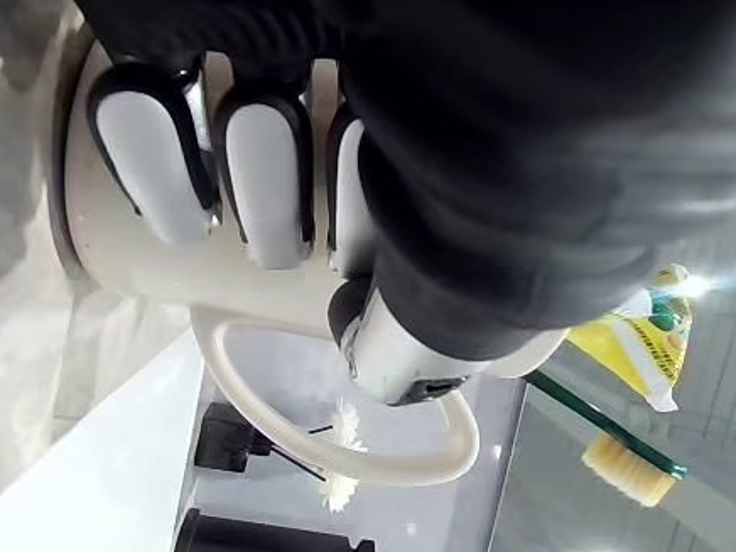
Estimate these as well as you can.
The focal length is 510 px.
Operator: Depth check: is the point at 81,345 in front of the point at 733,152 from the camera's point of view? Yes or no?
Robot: no
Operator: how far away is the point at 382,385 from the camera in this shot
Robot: The camera is 11.4 centimetres from the point at 382,385.
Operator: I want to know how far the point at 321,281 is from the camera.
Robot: I'd say 15.7 centimetres.
